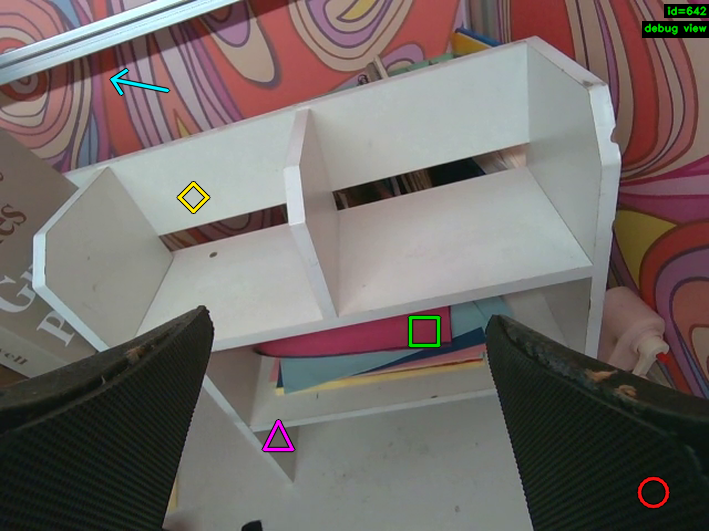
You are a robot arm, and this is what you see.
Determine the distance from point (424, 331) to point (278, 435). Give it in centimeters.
20.9 cm.
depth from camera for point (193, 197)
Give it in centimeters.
41.4 cm.
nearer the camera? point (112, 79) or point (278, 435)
Point (278, 435).
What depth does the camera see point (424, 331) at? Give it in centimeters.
42.3 cm.
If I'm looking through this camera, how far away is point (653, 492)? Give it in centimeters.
6.8 cm.
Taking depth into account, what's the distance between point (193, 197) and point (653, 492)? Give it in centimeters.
41.2 cm.
